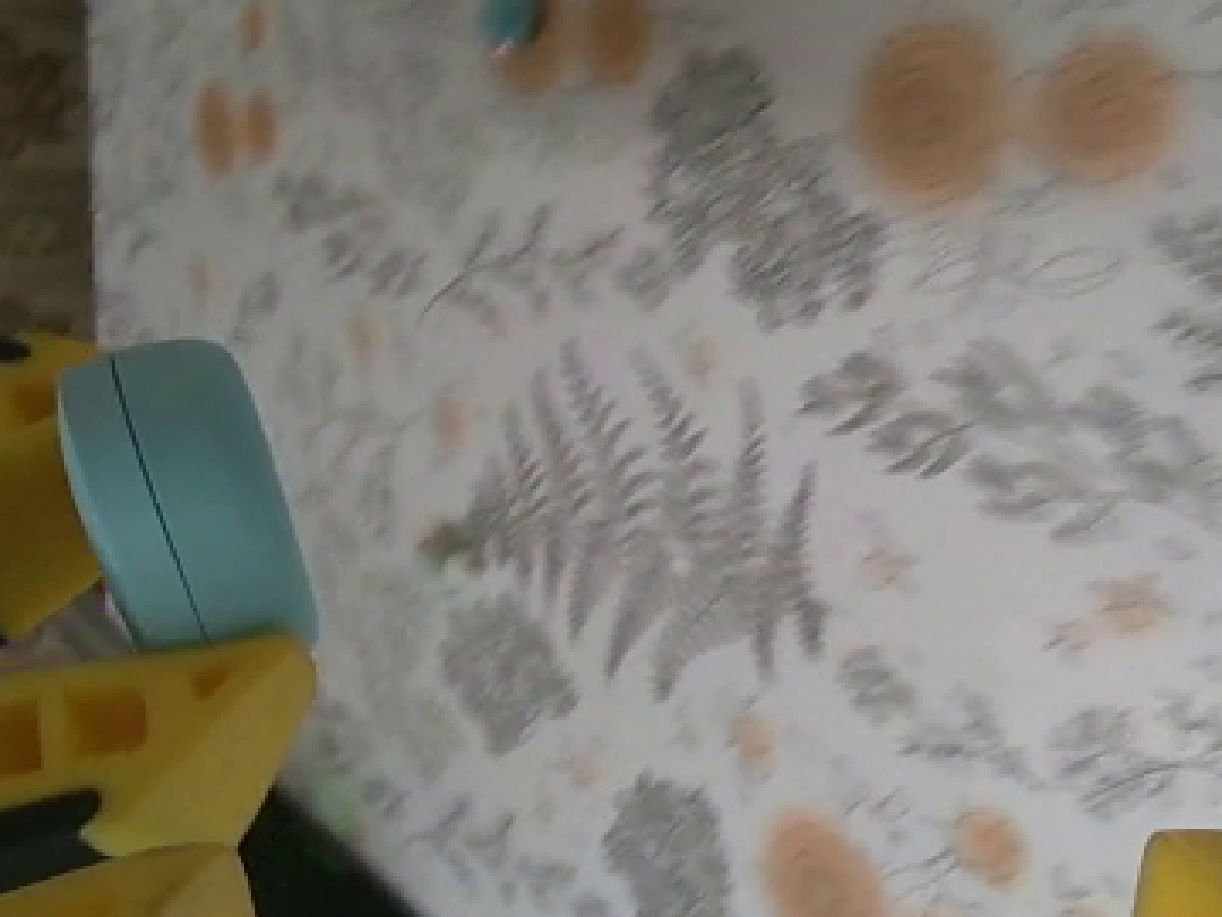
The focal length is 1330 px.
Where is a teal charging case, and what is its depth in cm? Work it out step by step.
Position in the image: (161, 426)
Edge pixels: (132, 346), (222, 638)
Size in pixels = √((222 - 132)² + (638 - 346)²) = 306 px
Physical size ≈ 4.4 cm
Distance = focal length · physical size / size in pixels = 1330 · 4.4 / 306 = 19.1 cm
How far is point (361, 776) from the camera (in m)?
0.518
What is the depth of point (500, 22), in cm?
37.4
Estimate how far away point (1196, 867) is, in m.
0.084
